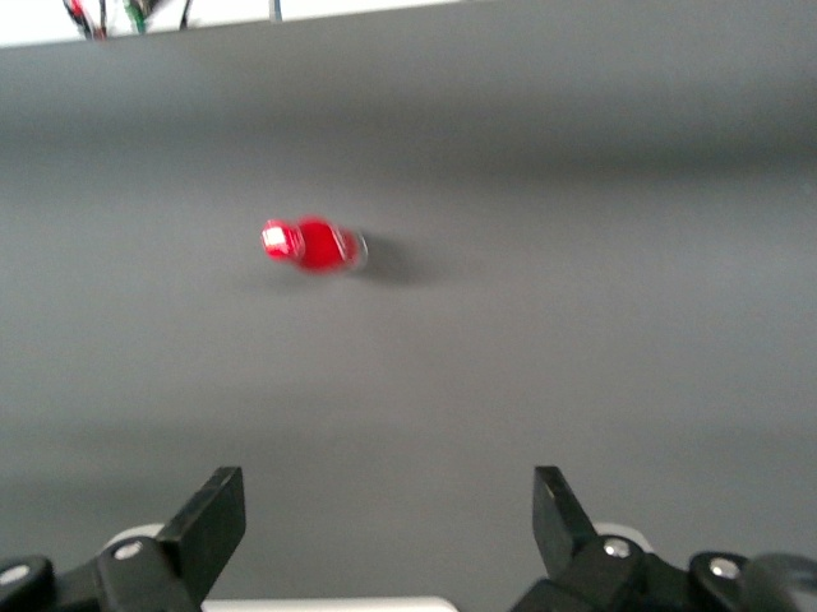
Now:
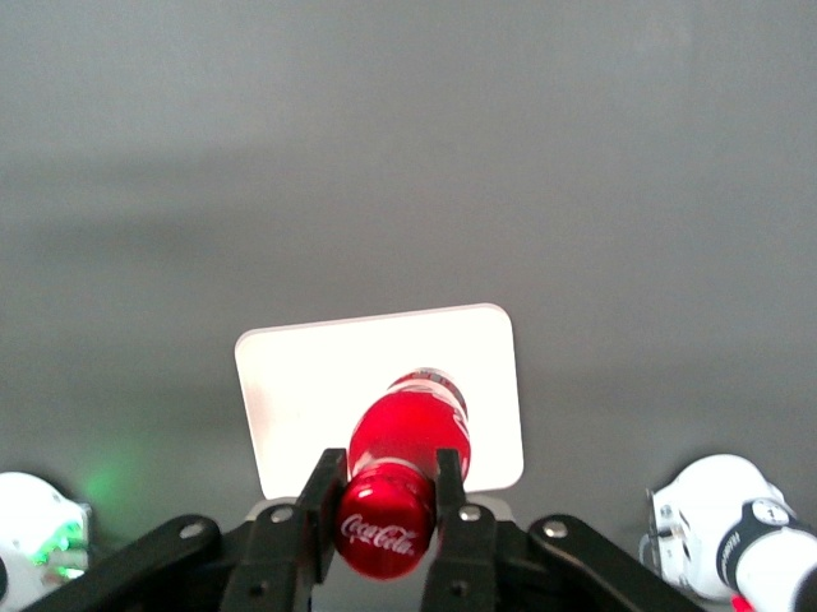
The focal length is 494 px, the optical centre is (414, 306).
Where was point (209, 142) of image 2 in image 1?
[168, 433]
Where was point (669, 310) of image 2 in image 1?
out of view
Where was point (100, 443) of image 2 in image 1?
out of view
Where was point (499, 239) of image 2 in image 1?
[462, 545]
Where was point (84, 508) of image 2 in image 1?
out of view
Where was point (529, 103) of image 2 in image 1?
[488, 406]
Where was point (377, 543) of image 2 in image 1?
moved
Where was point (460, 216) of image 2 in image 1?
[417, 518]
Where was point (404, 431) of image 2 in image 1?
moved
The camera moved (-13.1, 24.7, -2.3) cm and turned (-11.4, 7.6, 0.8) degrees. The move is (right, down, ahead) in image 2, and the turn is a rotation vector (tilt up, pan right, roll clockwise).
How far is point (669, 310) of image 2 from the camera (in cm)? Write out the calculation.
Same point in image 1: out of view, so can't triangulate
Estimated depth ≈ 66.5 cm
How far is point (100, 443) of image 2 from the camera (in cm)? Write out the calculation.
Same point in image 1: out of view, so can't triangulate
Estimated depth ≈ 70.3 cm
